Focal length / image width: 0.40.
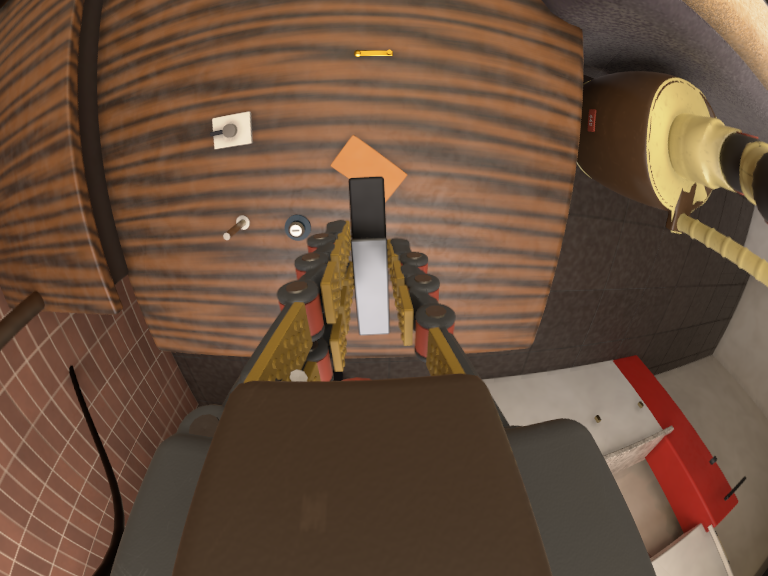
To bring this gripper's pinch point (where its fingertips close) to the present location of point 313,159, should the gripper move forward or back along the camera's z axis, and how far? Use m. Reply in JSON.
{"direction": "forward", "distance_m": 0.409}

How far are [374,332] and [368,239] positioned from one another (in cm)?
6.9

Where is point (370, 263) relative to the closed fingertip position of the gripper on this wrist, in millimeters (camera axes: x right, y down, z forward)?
(0, -3, 16)

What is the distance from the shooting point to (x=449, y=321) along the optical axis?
0.347 ft

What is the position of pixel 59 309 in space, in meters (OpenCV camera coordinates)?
(-1.006, 0.067, 0.555)

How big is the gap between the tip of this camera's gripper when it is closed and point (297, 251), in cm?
54.7

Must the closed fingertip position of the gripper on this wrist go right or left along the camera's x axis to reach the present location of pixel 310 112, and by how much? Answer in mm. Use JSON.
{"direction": "left", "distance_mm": 139}

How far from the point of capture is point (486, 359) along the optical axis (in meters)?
1.964

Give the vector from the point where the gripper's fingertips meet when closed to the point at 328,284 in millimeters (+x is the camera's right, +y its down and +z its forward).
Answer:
(-12, 10, -61)

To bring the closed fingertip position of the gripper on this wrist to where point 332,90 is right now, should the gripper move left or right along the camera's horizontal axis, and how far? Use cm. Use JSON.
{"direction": "left", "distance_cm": 9.4}

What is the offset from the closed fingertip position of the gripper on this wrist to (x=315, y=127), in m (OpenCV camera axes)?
(-0.130, -0.312, 0.376)

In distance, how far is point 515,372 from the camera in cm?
205.7

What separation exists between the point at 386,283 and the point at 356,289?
0.020 meters

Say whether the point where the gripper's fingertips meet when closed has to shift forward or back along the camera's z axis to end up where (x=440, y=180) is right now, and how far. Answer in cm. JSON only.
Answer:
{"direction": "forward", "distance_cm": 44.4}

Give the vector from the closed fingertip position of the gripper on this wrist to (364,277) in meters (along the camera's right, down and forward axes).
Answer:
(-0.004, 0.005, 0.021)

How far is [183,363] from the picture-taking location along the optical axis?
1.886 meters

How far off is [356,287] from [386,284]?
0.063ft

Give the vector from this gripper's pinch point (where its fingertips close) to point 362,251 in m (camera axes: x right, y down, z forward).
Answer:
(-0.005, -0.010, 0.012)

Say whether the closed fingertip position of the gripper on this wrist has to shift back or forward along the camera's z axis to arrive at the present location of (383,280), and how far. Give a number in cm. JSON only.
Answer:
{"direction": "forward", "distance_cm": 2.3}

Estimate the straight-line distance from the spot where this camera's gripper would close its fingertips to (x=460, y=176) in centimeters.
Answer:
52.4
